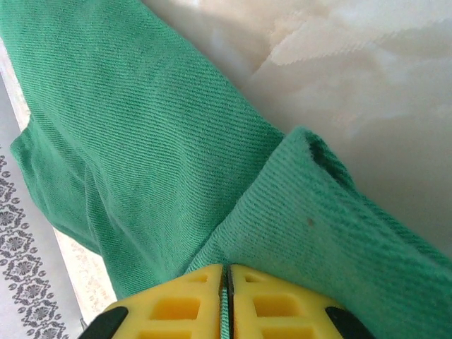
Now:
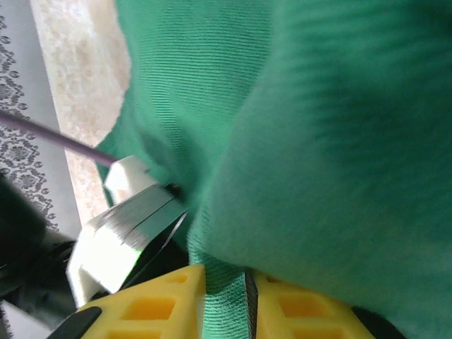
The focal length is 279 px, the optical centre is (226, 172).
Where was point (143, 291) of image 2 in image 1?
on the gripper
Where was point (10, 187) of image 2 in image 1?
moved
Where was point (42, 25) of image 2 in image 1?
[15, 103]
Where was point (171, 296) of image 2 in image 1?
on the gripper
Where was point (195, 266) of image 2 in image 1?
on the gripper
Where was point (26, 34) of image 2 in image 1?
[5, 108]
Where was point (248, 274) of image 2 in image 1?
on the gripper
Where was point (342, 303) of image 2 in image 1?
on the gripper
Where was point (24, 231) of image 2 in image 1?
out of view
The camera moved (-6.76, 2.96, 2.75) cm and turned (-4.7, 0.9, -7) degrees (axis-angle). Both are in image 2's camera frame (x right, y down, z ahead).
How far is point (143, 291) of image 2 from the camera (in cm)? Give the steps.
Match in image 1: it moves with the camera, so can't triangulate
Depth by eye ≈ 7.2 cm
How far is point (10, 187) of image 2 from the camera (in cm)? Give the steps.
Match in image 1: it moved, so can't triangulate
Depth by eye ≈ 16.2 cm
